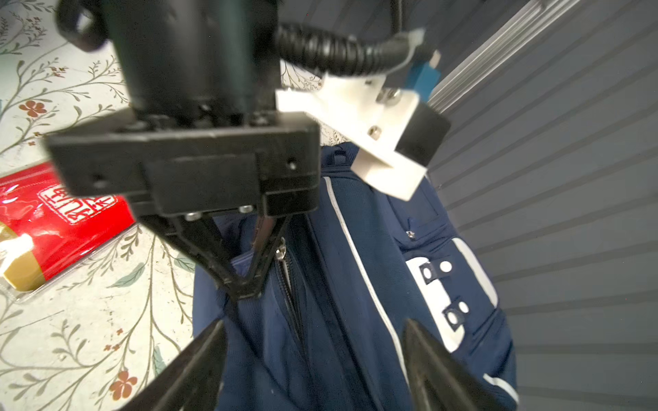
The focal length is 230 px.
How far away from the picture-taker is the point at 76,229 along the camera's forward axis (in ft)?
0.60

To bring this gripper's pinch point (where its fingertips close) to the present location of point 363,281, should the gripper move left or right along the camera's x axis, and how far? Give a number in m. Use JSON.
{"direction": "right", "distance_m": 0.044}

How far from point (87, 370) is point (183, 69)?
211 mm

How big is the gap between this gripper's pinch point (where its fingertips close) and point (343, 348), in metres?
0.13

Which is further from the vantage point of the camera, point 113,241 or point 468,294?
point 468,294

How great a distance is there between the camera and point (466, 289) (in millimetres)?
345

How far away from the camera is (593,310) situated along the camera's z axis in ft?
1.15

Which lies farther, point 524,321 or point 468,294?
point 524,321

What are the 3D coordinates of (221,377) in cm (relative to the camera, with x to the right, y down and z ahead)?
(-3.6, 5.9, 8.4)

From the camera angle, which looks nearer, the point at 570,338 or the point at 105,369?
the point at 105,369

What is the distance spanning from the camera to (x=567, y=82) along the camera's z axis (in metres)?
0.43

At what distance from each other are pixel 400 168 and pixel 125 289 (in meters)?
0.23

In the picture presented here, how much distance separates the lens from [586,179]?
38.9 cm

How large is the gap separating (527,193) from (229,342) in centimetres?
56.3

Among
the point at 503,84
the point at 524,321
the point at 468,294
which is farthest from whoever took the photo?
the point at 503,84

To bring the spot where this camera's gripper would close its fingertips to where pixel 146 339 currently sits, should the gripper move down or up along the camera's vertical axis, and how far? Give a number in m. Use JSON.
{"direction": "down", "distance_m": 0.050}

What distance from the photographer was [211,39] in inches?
2.57

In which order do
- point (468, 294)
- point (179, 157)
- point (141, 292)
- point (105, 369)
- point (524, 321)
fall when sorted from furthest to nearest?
point (524, 321) → point (468, 294) → point (141, 292) → point (105, 369) → point (179, 157)

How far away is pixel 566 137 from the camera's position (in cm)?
42.0

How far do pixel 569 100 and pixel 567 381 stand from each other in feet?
1.47

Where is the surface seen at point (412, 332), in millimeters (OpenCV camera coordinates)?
(37, 48, 92)

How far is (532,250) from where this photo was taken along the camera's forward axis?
0.43 m

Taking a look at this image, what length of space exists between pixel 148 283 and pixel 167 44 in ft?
0.66

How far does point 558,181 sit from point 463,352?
0.35 metres

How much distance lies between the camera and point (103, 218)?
19.4 cm

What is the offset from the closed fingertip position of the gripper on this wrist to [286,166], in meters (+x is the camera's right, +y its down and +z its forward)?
(-0.012, -0.062, -0.016)

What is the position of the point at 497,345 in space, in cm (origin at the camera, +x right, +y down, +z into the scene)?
(24.3, 18.3, 31.5)
